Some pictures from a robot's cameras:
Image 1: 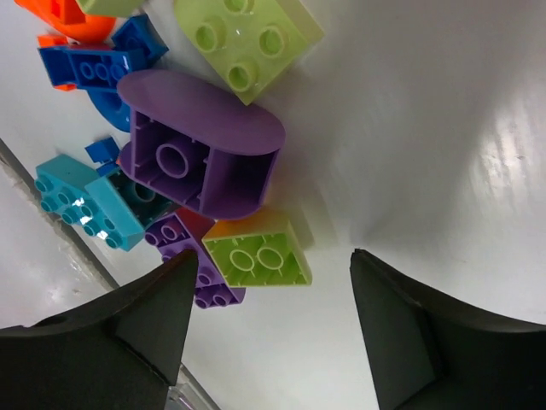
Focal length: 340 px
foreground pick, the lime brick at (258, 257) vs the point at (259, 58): The point at (259, 58).
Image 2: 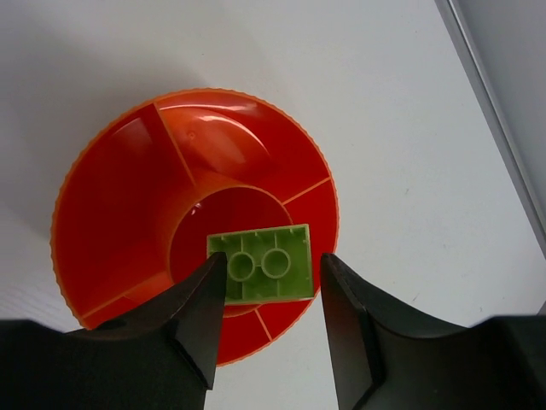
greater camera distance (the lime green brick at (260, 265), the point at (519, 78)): The point at (519, 78).
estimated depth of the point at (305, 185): 20.0 cm.
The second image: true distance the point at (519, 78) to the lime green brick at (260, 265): 42.6 cm.
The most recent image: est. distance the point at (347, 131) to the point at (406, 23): 12.1 cm.
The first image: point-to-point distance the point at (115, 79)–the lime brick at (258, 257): 9.5 cm.
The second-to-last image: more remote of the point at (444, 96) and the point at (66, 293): The point at (66, 293).
